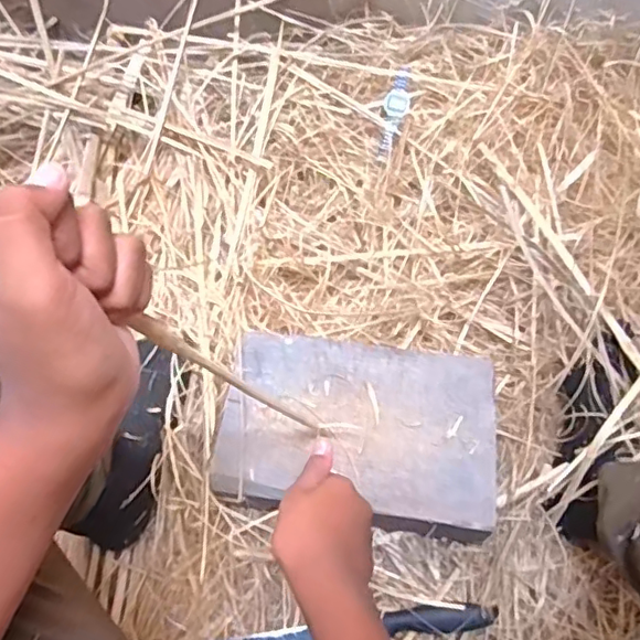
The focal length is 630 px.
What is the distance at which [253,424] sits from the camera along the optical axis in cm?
64.4

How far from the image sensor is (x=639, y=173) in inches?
32.28

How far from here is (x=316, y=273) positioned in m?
0.810

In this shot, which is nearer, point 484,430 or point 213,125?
point 484,430

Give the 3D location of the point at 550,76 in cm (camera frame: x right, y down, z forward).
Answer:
(31.0, -32.8, 85.3)

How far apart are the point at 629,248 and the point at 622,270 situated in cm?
2.8

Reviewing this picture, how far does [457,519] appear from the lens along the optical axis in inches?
23.37

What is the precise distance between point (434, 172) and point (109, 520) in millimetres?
551

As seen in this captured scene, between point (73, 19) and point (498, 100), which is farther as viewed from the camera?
point (73, 19)

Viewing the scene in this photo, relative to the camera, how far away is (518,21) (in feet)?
2.807

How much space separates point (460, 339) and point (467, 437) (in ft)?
0.541

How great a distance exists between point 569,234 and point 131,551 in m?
0.627

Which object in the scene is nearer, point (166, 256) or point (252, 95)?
point (166, 256)

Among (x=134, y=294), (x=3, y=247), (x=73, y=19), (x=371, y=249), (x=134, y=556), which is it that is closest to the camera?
(x=3, y=247)

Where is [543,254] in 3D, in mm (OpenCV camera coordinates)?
(262, -77, 742)

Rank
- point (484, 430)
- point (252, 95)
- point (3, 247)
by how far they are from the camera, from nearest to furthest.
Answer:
point (3, 247) < point (484, 430) < point (252, 95)

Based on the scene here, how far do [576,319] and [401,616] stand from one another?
0.364 meters

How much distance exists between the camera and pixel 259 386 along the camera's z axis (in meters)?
0.662

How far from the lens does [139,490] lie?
0.630 metres

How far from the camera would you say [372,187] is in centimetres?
80.7

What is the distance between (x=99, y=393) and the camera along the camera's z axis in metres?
0.272

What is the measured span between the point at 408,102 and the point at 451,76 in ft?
0.241

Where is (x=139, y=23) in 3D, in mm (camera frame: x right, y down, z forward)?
(-286, -470, 1002)
